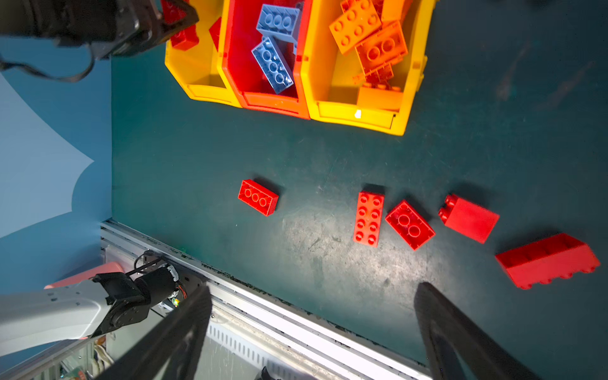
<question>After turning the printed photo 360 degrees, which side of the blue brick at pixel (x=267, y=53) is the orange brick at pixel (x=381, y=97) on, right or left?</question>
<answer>Right</answer>
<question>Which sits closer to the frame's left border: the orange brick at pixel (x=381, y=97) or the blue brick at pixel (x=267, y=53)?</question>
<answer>The blue brick</answer>
